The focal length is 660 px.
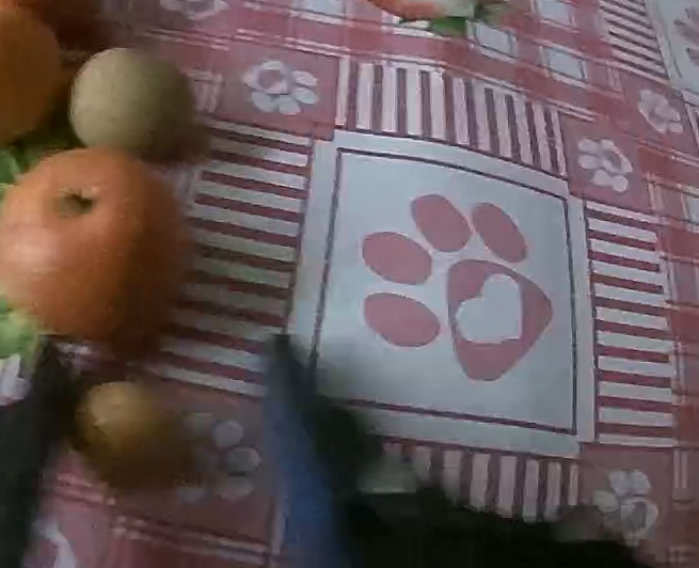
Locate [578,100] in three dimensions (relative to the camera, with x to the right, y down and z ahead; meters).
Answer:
(0.073, -0.052, 0.189)

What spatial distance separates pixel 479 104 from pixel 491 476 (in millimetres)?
98

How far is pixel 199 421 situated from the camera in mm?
125

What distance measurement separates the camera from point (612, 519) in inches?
5.44

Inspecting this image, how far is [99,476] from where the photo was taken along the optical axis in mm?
106

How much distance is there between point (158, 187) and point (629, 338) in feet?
0.396

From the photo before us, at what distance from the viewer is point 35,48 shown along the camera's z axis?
0.120 m

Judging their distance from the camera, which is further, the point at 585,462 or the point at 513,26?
the point at 513,26

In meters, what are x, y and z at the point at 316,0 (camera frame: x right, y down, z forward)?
(-0.007, -0.082, 0.180)

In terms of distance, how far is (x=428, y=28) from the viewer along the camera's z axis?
0.185m

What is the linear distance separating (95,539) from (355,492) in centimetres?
5.7

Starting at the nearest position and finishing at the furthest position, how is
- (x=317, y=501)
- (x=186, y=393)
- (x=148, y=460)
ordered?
1. (x=317, y=501)
2. (x=148, y=460)
3. (x=186, y=393)

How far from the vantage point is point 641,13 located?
22.1cm

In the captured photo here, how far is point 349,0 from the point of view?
0.601 ft

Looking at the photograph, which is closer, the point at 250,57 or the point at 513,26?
the point at 250,57

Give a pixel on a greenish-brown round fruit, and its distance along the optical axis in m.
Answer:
[130, 103], 0.125 m

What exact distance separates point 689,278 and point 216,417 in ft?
0.445

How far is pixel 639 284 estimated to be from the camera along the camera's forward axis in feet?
0.545

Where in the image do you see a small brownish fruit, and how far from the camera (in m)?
(133,436), 0.103 m
